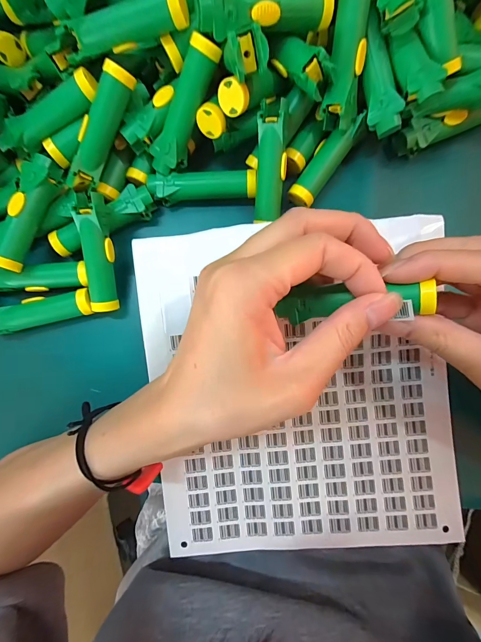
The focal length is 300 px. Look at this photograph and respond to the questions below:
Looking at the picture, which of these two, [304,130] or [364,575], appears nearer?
[304,130]

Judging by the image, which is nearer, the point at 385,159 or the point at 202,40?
the point at 202,40

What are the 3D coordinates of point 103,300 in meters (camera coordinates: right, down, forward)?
(-0.102, -0.015, 0.223)

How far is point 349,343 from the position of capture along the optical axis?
13.3 cm

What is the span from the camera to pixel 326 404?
0.219m

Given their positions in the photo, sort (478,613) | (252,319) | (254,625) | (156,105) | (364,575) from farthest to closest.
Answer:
(478,613) > (364,575) > (254,625) > (156,105) > (252,319)

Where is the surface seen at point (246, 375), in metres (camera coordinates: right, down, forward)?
(0.003, 0.022, 0.125)

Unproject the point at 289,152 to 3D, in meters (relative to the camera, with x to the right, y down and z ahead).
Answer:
(0.036, -0.123, 0.219)

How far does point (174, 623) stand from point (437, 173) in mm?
421

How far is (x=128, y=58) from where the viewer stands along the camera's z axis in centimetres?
20.6

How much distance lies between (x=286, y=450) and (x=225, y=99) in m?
0.238

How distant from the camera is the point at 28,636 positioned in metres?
0.205

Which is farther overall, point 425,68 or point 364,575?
point 364,575

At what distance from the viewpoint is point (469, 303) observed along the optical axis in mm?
169

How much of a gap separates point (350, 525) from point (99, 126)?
32.6 cm

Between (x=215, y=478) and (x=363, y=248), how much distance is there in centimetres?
18.5

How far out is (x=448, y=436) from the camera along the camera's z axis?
21.6 cm

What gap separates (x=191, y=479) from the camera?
219 mm

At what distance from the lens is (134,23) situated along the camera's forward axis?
0.189 meters

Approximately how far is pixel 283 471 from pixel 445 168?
278 millimetres

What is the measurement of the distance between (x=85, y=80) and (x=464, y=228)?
12.39 inches

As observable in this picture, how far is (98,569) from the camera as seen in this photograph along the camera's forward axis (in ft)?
1.491

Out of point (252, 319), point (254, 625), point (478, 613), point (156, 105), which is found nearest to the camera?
point (252, 319)
